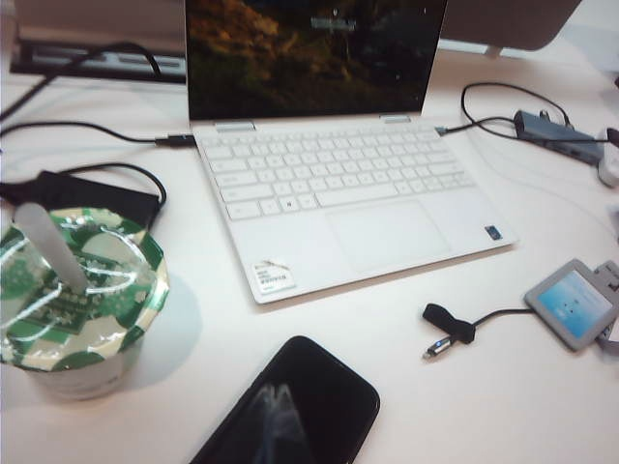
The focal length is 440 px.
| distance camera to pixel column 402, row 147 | 51.0 centimeters |
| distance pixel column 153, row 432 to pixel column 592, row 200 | 56.8 centimeters |
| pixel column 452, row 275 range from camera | 41.9 centimeters |
